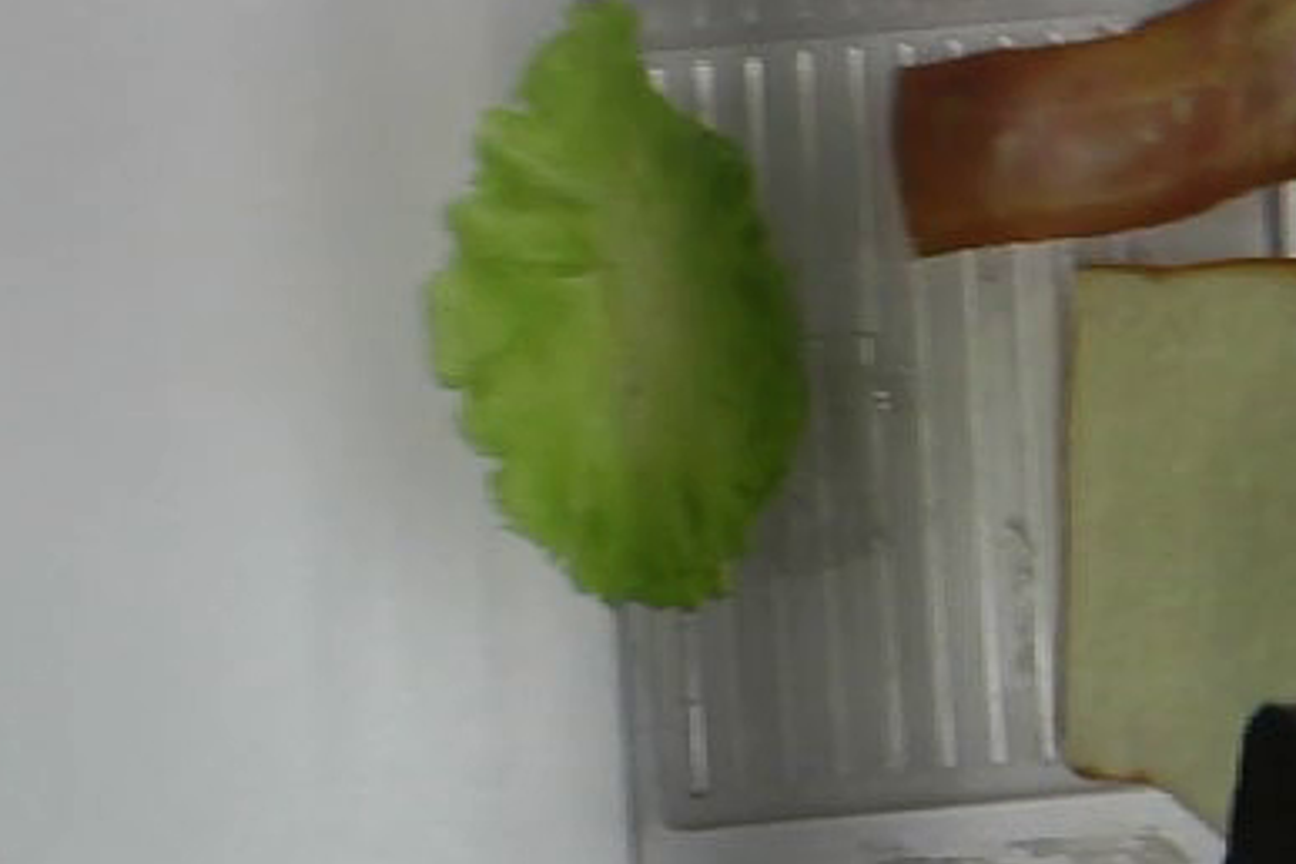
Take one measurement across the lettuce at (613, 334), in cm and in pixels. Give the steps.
Physical size ≈ 10.8 cm
Opposite edges: (525, 69), (702, 599)
Size in pixels = √((702 - 525)² + (599 - 69)²) = 559 px
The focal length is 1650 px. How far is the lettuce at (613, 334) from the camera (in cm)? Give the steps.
Distance = focal length × physical size / size in pixels = 1650 × 10.8 / 559 = 31.9 cm
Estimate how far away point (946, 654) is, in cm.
36.6
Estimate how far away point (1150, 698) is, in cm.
32.6
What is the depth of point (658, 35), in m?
0.364
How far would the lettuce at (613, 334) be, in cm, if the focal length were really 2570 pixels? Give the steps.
Distance = focal length × physical size / size in pixels = 2570 × 10.8 / 559 = 49.7 cm
